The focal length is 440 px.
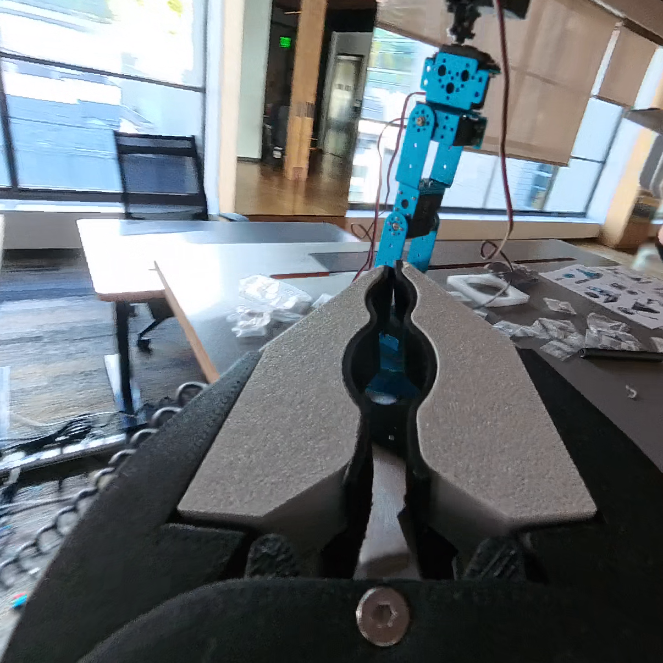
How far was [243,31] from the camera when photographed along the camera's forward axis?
9.668ft

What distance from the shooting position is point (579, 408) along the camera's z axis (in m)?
0.076

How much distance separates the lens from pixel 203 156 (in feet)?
12.017

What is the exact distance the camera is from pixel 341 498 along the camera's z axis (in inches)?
2.87

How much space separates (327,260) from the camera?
34.46 inches

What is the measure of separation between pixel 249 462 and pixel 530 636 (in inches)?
1.83

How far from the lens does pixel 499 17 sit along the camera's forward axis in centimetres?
27.0

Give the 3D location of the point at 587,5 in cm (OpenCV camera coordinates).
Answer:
(278.5, -353.8, 422.1)

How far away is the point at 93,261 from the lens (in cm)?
169.9

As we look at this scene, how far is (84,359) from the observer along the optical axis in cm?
231.6

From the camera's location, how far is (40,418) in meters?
1.944

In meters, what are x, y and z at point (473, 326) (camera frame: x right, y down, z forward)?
(0.034, -0.001, 0.099)

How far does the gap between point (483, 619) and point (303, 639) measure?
0.020m

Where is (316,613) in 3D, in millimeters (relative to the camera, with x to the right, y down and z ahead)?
(-1, 32, 53)
